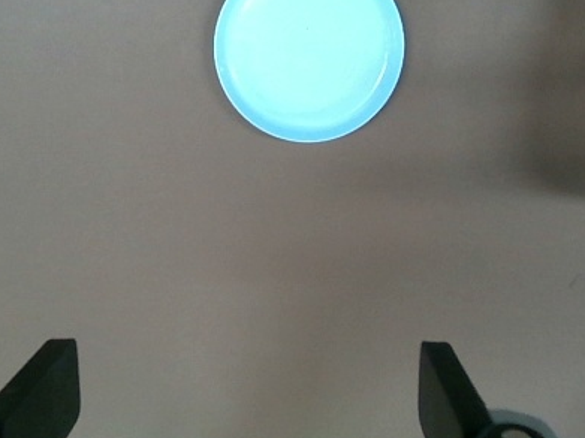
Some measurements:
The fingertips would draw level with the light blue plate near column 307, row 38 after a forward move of 16.5 inches.
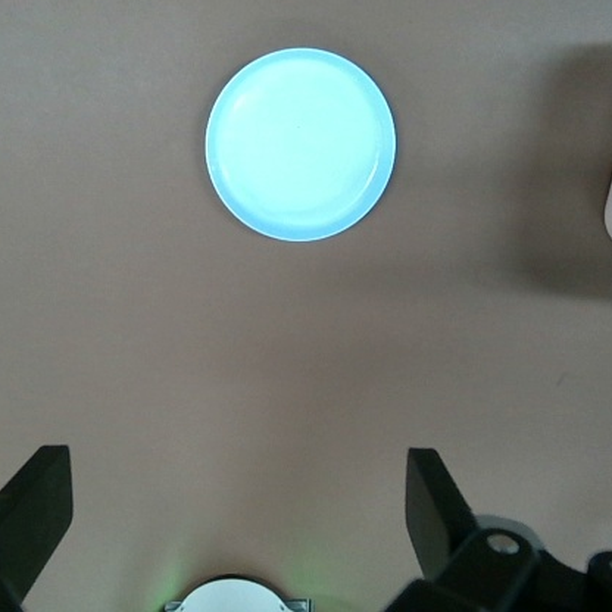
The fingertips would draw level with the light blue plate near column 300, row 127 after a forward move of 16.1 inches.
